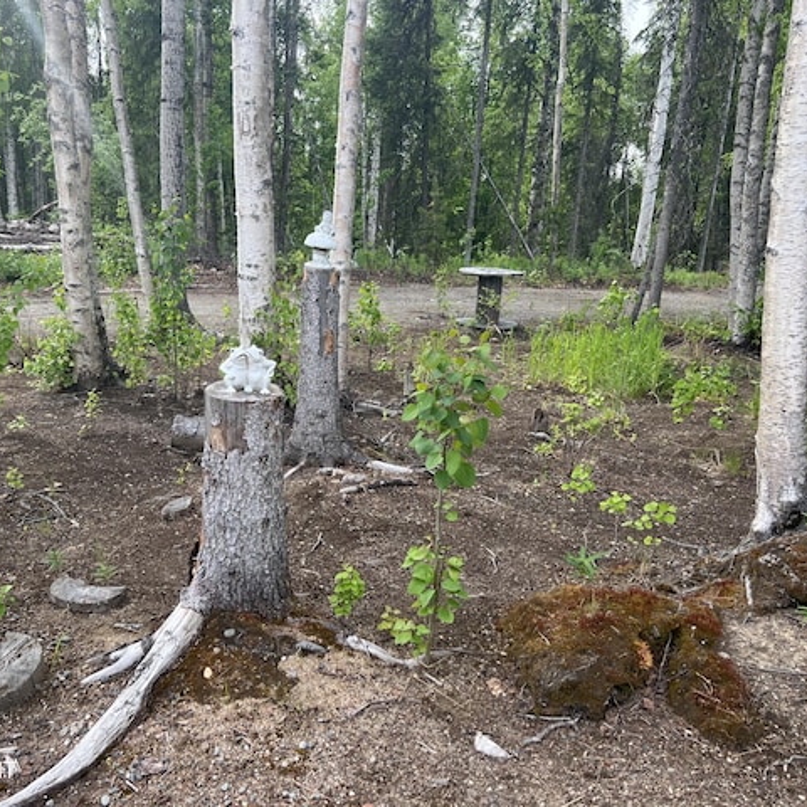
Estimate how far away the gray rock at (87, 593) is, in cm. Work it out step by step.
Edge pixels: (49, 587), (125, 601)
Real span ≈ 34.8 cm
Apparent span = √((125 − 49)² + (601 − 587)²) = 77 px
Focal length ≈ 700 px
Distance from the camera = focal length × real span / apparent span = 700 × 34.8 / 77 = 316.4 cm
